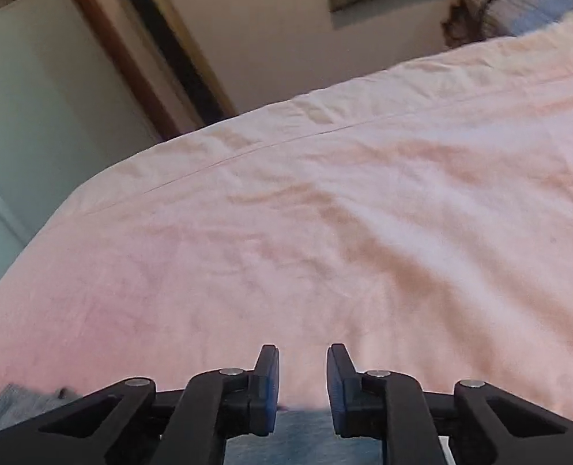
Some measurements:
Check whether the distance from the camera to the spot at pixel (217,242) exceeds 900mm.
nope

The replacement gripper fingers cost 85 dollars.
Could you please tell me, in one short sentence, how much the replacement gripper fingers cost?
The replacement gripper fingers cost 85 dollars.

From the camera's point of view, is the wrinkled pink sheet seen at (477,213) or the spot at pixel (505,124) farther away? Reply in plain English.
Probably the spot at pixel (505,124).

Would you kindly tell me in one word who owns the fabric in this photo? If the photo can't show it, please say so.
Unknown

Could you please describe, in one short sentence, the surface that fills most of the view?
Most of the view is filled by a pale pink, softly wrinkled cloth surface.

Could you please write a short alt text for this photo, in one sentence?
A black robotic gripper is poised in front of a wrinkled, light pink fabric.

